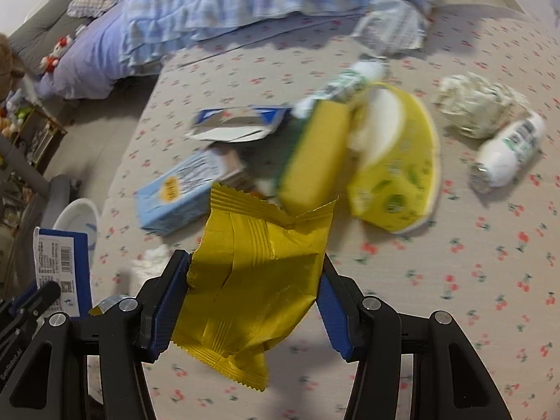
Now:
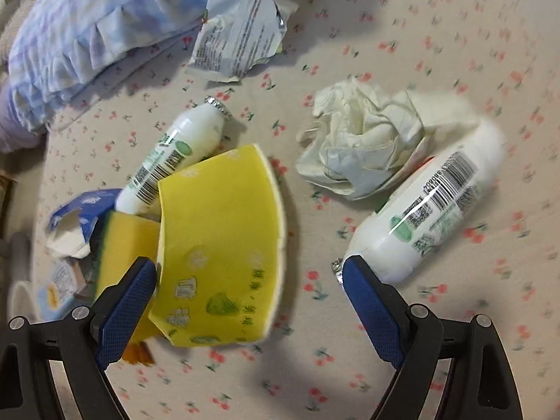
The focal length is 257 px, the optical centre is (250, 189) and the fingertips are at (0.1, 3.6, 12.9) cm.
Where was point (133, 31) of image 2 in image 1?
out of view
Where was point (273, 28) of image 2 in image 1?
[415, 32]
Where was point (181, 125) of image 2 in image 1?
[362, 67]
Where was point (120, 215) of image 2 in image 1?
[333, 104]
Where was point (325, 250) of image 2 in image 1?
[455, 168]
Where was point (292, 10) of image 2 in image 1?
[428, 24]
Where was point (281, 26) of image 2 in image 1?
[420, 32]
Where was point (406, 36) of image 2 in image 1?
[491, 61]
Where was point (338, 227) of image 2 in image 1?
[460, 156]
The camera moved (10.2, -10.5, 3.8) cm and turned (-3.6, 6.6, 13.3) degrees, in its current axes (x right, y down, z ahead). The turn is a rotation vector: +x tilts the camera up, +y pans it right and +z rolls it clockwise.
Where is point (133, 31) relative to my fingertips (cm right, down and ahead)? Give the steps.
Same point in image 1: out of view, so can't triangulate
Estimated depth ≈ 20.7 cm
Right of the camera ≈ -12.0 cm
Down from the camera ≈ -16.2 cm
From the fingertips = (right, down, depth) − fingertips = (-12.0, -16.2, 20.7) − (0.1, 3.6, 12.9) = (-12.1, -19.8, 7.8) cm
Between the fingers? no
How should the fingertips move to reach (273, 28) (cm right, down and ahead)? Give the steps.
Same point in image 1: (415, 32)
Lens distortion: too large to triangulate
Estimated depth ≈ 17.8 cm
Right of the camera ≈ 1.9 cm
Down from the camera ≈ -13.0 cm
From the fingertips = (right, down, depth) − fingertips = (1.9, -13.0, 17.8) − (0.1, 3.6, 12.9) = (1.8, -16.6, 4.9) cm
Between the fingers? no
